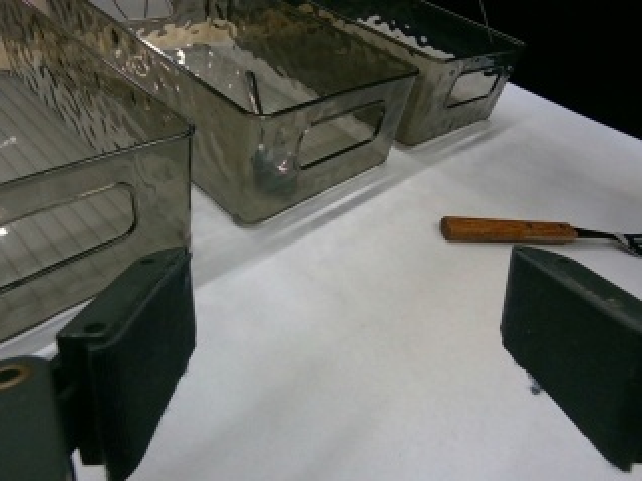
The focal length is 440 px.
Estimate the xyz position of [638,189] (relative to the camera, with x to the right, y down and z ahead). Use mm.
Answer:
(296, -48, 407)

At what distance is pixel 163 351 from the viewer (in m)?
0.08

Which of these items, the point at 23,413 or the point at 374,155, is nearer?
the point at 23,413

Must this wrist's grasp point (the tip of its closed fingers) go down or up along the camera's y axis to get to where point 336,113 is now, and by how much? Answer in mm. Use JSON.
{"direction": "up", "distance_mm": 83}

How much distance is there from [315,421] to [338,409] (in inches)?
0.47

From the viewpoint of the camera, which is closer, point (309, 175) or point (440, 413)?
point (440, 413)

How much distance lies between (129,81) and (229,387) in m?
0.16

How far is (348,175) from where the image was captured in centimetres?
31.8

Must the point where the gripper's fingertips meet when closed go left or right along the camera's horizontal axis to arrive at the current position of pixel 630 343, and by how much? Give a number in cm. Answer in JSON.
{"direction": "right", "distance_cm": 4.1}

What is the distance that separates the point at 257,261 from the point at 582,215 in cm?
27.2

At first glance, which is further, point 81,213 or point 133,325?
point 81,213

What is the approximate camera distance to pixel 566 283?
0.273 feet

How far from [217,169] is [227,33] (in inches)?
10.54

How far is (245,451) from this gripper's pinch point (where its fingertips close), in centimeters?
10.5

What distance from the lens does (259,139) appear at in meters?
0.23

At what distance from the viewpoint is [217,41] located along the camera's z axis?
46.3 centimetres

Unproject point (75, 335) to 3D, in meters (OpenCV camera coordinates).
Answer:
(-0.036, 0.014, 0.063)

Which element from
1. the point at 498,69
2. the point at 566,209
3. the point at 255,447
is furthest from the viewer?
the point at 498,69

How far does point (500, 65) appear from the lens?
0.39 metres

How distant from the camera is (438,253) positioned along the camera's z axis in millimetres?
285

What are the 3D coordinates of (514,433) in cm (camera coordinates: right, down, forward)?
(8.9, 8.9, 20.1)

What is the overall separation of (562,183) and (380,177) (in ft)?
0.58

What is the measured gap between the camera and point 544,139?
0.45m

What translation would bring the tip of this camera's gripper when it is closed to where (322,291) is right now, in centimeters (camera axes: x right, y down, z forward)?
(-0.8, 2.1, 13.0)

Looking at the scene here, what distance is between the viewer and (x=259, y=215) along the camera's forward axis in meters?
0.27

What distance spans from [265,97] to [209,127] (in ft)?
0.56

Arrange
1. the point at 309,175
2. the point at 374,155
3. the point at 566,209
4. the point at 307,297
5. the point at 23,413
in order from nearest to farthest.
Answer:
1. the point at 23,413
2. the point at 307,297
3. the point at 309,175
4. the point at 374,155
5. the point at 566,209
